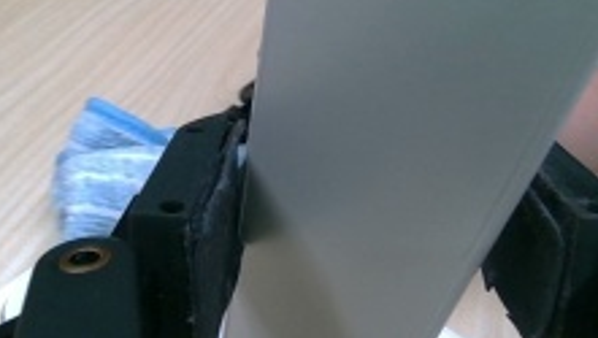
**How far is the spot at (396, 306) from where the picture was taken? (Unit: cm)**
approx. 9.5 cm

**Please compute the straight-line distance between the spot at (185, 274) and the spot at (396, 306). (Unit: cm)**
approx. 3.7 cm

**If I'm looking through this camera, how far away is the spot at (185, 274)? (Unit: cm)**
approx. 7.5 cm

**What's the depth of the spot at (466, 55) in this frame? (Unit: cm)**
approx. 6.7 cm

**Relative to the spot at (458, 150), how far back does the spot at (147, 98) sit? (Unit: cm)**
approx. 26.5 cm

**Distance of the spot at (166, 228) from the lens? (Unit: cm)**
approx. 7.4 cm

**Compute the depth of the spot at (177, 301) in camera coordinates. (Unit: cm)**
approx. 7.7 cm

